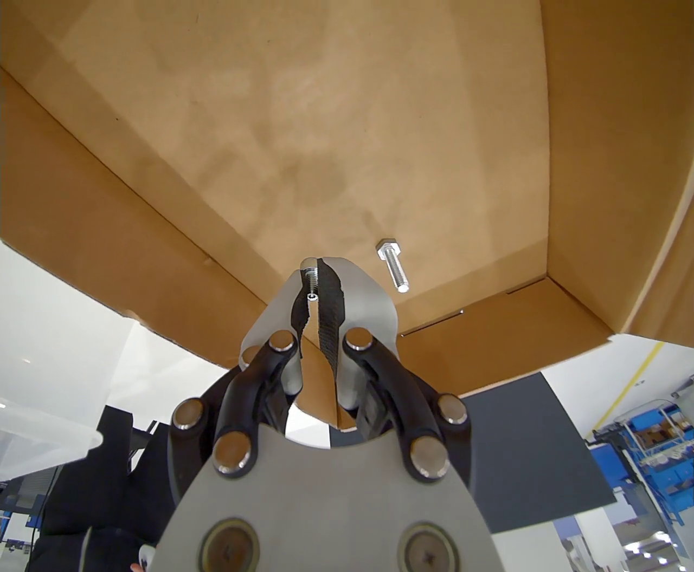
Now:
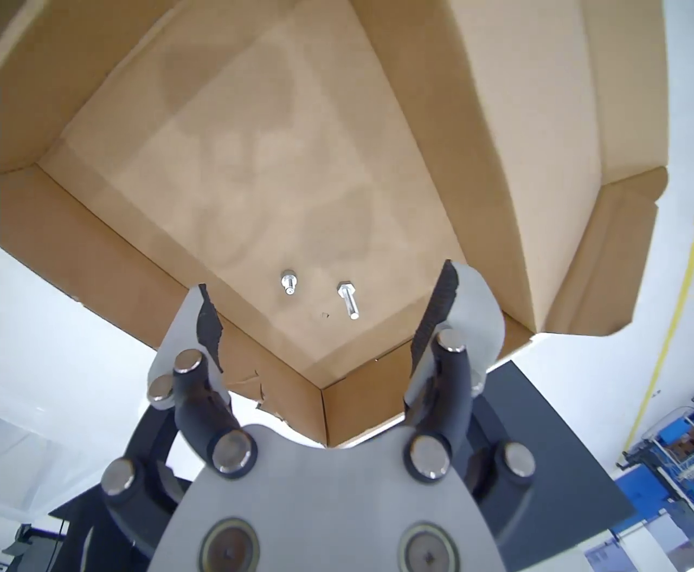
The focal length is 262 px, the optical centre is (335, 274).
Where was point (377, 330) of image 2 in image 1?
[413, 302]
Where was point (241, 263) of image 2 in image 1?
[253, 198]
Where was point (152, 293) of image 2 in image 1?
[127, 229]
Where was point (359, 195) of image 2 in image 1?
[437, 112]
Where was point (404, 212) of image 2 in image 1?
[492, 150]
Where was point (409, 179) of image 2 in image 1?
[515, 97]
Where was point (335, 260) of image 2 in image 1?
[383, 208]
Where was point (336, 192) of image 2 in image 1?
[406, 102]
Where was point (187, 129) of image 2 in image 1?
out of view
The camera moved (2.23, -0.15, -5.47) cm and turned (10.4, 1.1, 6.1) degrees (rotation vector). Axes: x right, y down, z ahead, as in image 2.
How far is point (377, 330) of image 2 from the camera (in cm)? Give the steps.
Same point in image 1: (413, 302)
Lens distortion: small
Corrected for the turn = (413, 302) rotated by (-10.4, -1.1, -6.1) degrees = (415, 343)
Shift in x = 415 − 377 = 38 px
Pixels from centre = 415 − 335 = 80 px
Depth = (focal length × move right − pixels from centre × move ahead) / shift = (262 × 2.23 − 80 × (-5.47)) / 38 = (584.26 − (-437.6)) / 38 = 1021.86 / 38 = 26.9 cm
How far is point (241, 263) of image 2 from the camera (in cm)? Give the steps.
Same point in image 1: (253, 198)
Lens distortion: small
Corrected for the turn = (253, 198) rotated by (-10.4, -1.1, -6.1) degrees = (245, 256)
Shift in y = 256 − 263 = -7 px, too small to triangulate
Estimated depth ≈ 20.3 cm
